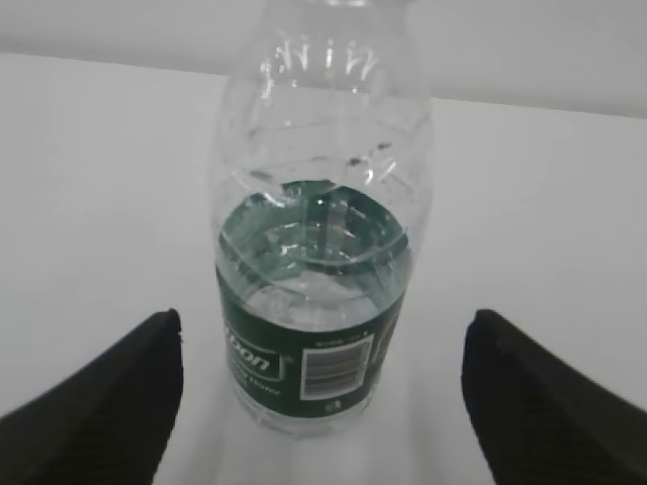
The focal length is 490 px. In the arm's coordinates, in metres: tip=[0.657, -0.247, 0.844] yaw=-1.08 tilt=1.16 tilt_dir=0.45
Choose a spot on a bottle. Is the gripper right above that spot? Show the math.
Bottle: at (338, 55)
Where the gripper would land: (313, 371)
Gap right in the image ≈ 0.024 m
Gap up in the image ≈ 0.272 m
Image right, in the arm's axes = (cos(yaw), sin(yaw)) = (cos(-1.08), sin(-1.08)) = (0.471, -0.882)
Image up, in the arm's axes = (-sin(yaw), cos(yaw)) = (0.882, 0.471)
Move = gap right × image right + gap up × image up = 0.024 × (0.471, -0.882) + 0.272 × (0.882, 0.471) = (0.251, 0.107) m
New position = tip + move = (0.657, -0.247) + (0.251, 0.107) = (0.908, -0.140) m
Length of the move = √(0.251² + 0.107²) = 0.273 m
Lined up (within 0.02 m)? 0.273 ≥ 0.02, so no
